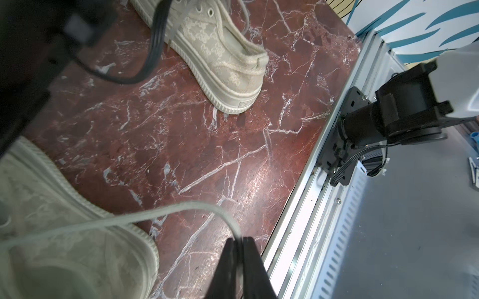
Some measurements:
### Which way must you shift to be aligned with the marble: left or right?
left

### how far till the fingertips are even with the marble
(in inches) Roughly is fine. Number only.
5

